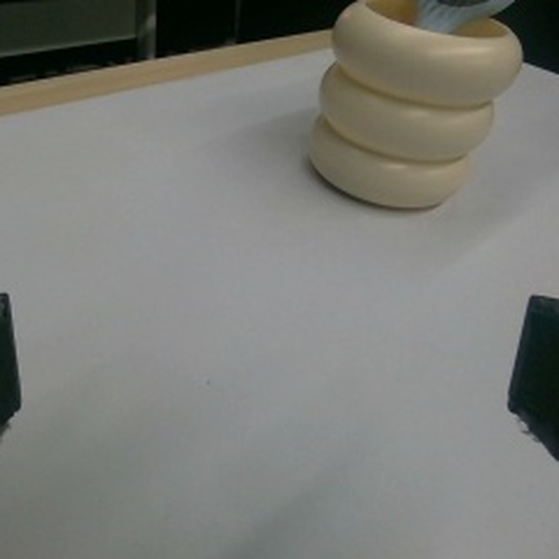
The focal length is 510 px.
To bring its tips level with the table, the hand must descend 8.4 centimeters.
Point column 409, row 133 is 5.3 centimeters above the table.
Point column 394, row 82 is 7.6 centimeters above the table.
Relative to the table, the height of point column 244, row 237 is 0.0 centimeters.
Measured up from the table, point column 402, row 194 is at 1.6 centimeters.
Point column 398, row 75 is 8.0 centimeters above the table.
